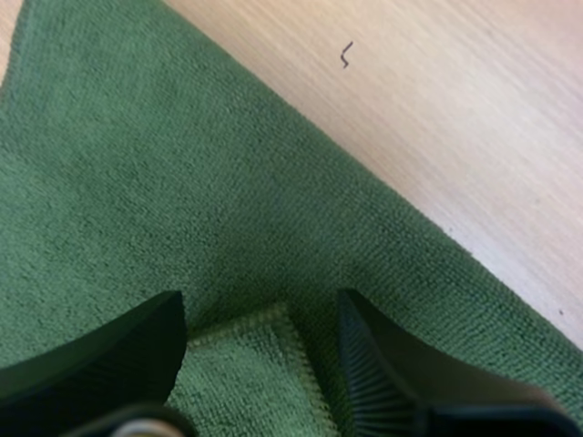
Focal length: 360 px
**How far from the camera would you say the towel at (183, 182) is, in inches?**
5.1 inches

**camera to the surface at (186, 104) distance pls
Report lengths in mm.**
130 millimetres

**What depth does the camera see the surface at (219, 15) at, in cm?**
13.4 centimetres

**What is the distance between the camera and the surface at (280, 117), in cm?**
12.1 centimetres

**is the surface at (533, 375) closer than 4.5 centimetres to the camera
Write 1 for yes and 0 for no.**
0

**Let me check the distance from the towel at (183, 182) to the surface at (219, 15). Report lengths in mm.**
66 millimetres

